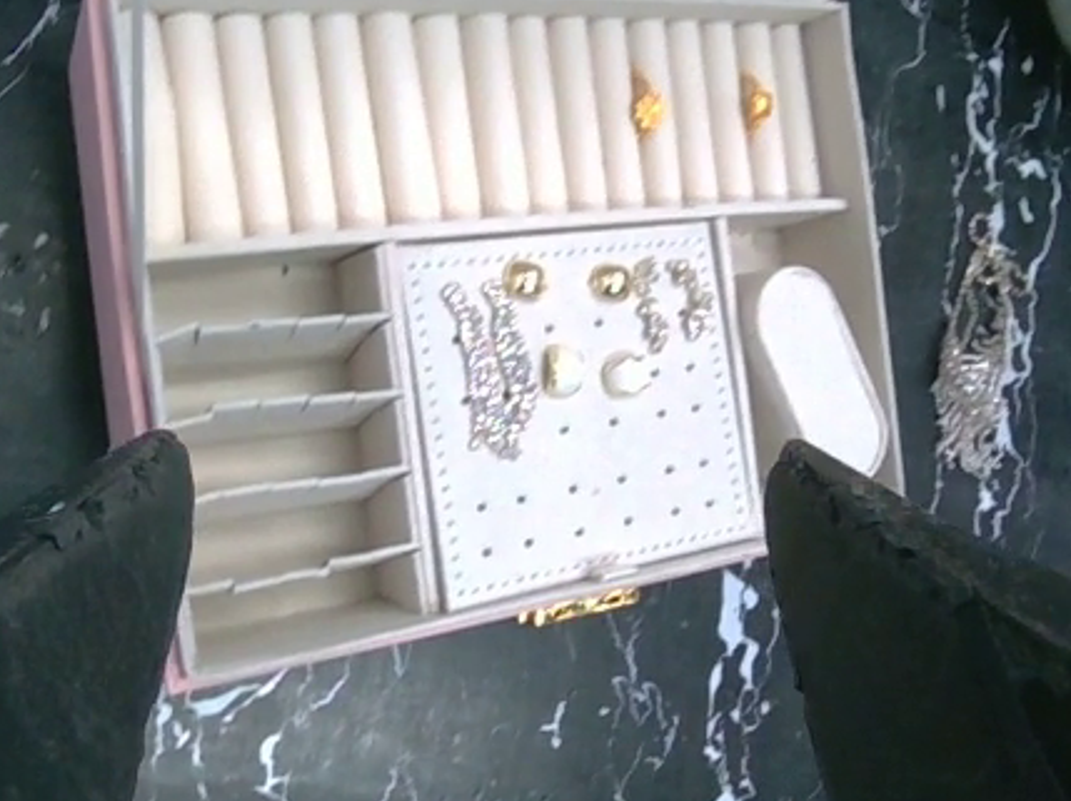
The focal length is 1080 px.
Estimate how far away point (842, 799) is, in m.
0.117
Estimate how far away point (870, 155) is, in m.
0.453
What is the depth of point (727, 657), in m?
0.412
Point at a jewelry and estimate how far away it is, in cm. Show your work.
Pixel: (972, 380)
Endpoints: (962, 471), (994, 241)
Apparent size = sqrt((994 - 962)^2 + (471 - 241)^2) = 232 px
Actual size ≈ 10.4 cm
Distance = focal length * actual size / apparent size = 1080 * 10.4 / 232 = 48.4 cm
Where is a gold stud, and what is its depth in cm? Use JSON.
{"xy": [757, 106], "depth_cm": 33.8}
